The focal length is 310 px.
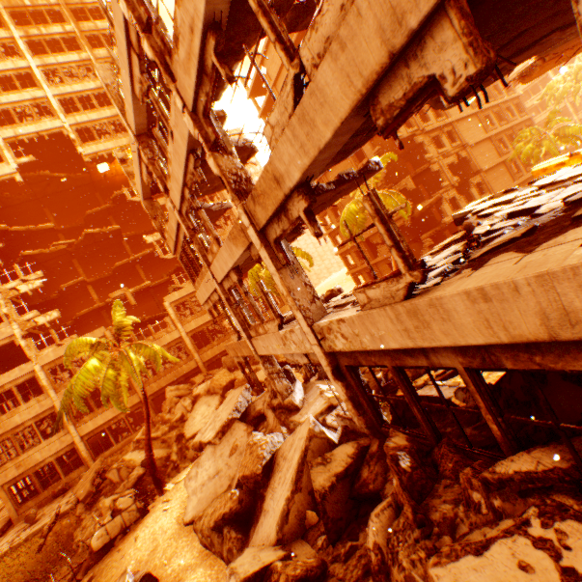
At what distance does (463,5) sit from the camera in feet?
8.11

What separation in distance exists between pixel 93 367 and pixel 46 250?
66.1 feet

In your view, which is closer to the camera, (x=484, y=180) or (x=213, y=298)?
(x=213, y=298)

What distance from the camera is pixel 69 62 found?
2772 centimetres

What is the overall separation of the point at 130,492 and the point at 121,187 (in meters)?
31.6

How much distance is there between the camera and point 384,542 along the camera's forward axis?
458 cm

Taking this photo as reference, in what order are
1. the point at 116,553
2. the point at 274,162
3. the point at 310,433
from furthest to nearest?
the point at 116,553 → the point at 310,433 → the point at 274,162

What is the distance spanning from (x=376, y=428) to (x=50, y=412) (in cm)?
2558

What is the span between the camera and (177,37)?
5.94 meters

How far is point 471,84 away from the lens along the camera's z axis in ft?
8.53

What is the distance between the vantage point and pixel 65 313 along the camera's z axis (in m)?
35.5

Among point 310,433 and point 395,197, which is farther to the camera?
point 395,197

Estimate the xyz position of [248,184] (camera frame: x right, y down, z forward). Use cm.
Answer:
(-96, -238, 687)

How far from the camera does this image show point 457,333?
12.3 feet

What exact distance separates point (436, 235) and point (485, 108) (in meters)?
15.6

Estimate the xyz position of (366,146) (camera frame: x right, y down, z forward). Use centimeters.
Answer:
(754, -1457, 3111)

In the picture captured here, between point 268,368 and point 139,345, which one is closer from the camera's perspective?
point 268,368

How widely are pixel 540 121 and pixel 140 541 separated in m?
72.7

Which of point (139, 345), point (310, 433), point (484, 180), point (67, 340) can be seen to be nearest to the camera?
point (310, 433)

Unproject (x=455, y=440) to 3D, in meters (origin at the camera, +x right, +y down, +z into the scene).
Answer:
(2.66, 2.43, 5.12)

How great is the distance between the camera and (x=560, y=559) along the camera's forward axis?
2969mm

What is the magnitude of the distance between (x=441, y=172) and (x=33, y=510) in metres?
41.7

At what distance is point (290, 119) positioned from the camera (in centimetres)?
445
